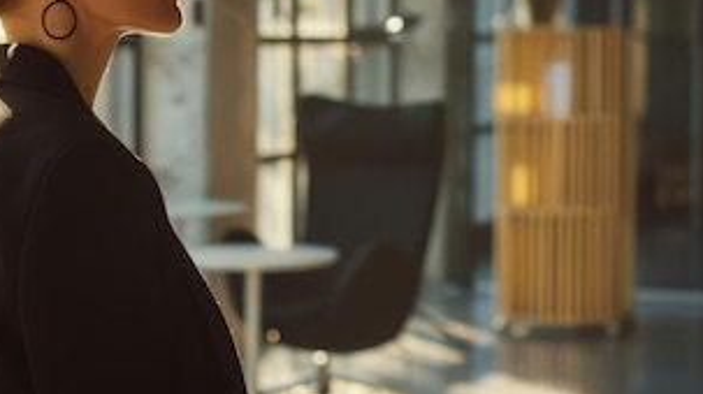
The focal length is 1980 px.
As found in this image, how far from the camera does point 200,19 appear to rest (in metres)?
8.49

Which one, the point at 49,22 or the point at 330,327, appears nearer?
the point at 49,22

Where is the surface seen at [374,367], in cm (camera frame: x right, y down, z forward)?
(10, 77, 899)

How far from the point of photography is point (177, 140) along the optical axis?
28.1 feet

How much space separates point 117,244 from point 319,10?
8.71 m

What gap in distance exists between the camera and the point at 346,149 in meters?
8.09

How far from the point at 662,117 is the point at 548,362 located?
112 inches

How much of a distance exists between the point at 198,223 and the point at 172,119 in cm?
47

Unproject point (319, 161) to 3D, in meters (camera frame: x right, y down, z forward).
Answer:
(-0.13, -0.15, 8.14)

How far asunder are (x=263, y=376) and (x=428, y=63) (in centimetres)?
317

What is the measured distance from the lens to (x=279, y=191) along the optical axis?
32.3ft

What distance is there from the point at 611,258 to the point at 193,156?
8.53ft

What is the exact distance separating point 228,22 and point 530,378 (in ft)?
6.71

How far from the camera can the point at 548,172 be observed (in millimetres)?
10171

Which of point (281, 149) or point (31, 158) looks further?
point (281, 149)

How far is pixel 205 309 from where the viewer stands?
161 cm

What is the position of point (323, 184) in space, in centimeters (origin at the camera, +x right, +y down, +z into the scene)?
(-11, -5, 814)

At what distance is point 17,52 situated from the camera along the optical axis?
1.70 metres

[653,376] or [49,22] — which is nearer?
[49,22]

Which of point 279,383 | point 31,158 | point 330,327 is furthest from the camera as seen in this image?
point 279,383

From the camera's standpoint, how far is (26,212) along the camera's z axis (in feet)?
5.11

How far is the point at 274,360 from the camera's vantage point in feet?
30.1

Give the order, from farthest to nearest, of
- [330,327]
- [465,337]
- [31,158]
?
[465,337] → [330,327] → [31,158]
